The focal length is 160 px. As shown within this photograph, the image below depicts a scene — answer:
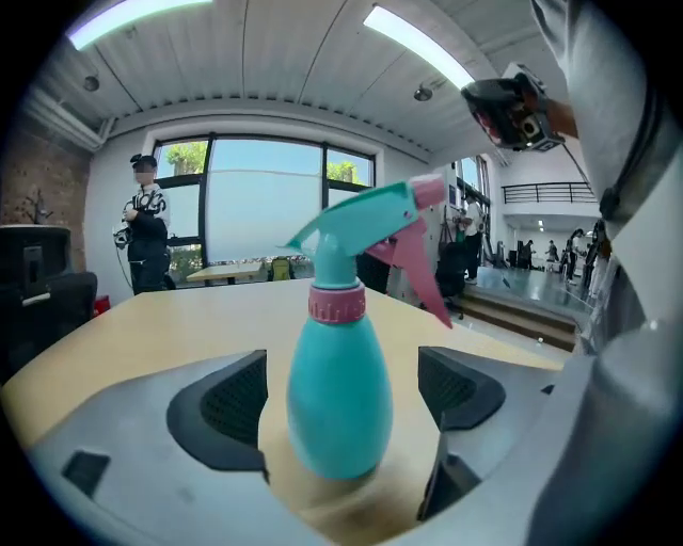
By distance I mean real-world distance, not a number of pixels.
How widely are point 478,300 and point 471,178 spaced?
16.168ft

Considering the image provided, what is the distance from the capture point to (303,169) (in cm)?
227.5

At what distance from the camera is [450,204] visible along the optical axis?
11.335ft

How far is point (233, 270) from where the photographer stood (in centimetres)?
128.6

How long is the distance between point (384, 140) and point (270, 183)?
2.095 meters

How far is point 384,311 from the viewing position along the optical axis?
0.440m

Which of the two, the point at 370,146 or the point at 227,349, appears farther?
the point at 370,146

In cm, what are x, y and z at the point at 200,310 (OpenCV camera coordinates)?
(-45.2, 12.3, 40.1)

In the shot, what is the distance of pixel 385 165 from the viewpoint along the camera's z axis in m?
2.546

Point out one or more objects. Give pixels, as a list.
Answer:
- bottle [339,396]
- pink collar [338,304]

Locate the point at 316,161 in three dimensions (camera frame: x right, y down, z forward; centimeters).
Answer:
(-45.4, -182.5, 233.4)

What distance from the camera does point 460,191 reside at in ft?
13.285

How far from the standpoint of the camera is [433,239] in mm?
2889

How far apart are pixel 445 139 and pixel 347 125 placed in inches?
73.24

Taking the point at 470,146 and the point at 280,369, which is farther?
the point at 470,146

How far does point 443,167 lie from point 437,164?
0.616 m

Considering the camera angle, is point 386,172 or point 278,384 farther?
point 386,172

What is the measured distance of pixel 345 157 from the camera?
2.520 m
